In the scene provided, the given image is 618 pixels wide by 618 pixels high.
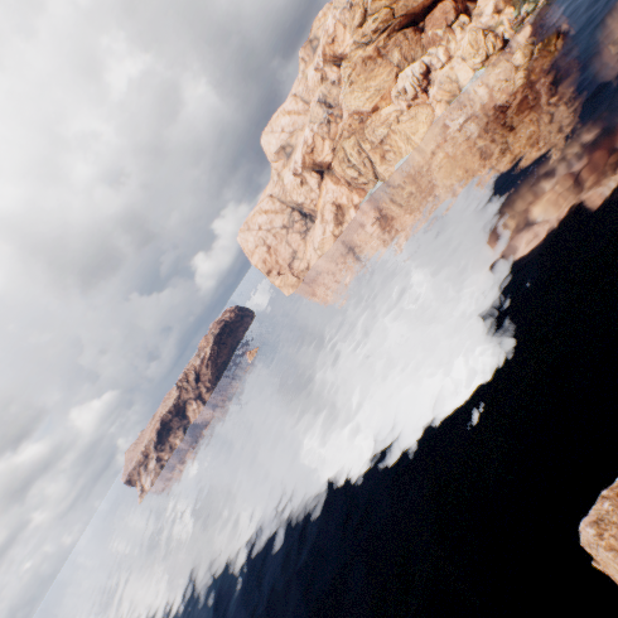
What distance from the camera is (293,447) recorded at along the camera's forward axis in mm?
67626

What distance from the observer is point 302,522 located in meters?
50.8

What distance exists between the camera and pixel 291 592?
144 ft

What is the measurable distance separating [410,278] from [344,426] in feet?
88.1

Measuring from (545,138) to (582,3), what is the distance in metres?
36.6

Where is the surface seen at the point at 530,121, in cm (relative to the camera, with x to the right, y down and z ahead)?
(3359, -2800, 6179)

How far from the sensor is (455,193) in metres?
70.7

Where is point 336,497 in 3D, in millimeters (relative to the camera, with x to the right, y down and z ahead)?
(3437, 23137, 47394)

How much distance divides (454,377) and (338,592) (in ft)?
80.4

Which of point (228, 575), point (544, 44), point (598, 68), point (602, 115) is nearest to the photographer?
point (602, 115)

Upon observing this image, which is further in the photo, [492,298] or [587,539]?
[492,298]

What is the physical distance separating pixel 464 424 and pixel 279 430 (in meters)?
48.5

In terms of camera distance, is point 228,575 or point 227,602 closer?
point 227,602

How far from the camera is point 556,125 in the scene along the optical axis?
54307 millimetres

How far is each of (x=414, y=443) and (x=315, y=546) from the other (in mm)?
17649

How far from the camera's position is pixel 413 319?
5713 centimetres

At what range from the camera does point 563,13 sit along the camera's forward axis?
76.5 metres

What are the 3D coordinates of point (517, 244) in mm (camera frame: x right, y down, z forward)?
(24168, -7356, 45997)

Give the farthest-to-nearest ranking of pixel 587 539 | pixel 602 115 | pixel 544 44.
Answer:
pixel 544 44, pixel 602 115, pixel 587 539

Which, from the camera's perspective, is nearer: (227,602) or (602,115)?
(602,115)

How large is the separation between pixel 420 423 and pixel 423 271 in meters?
28.9

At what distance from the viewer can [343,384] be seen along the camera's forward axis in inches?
2553

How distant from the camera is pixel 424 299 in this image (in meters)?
57.8
